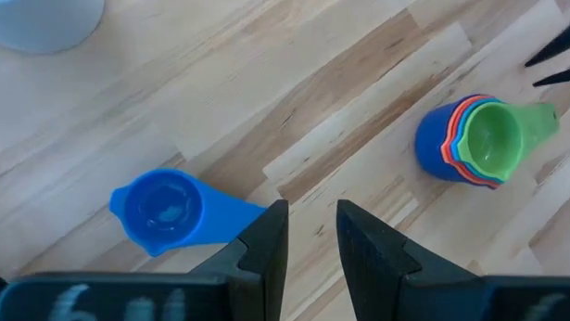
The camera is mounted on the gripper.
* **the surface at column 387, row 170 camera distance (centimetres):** 30.9
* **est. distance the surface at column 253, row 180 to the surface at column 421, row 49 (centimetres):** 22.9
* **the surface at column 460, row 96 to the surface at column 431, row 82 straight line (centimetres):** 4.1
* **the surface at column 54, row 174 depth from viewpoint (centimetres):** 23.9
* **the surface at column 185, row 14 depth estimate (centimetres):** 26.5
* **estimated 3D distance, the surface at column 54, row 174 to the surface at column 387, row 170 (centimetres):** 29.9
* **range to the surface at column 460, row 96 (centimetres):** 33.3
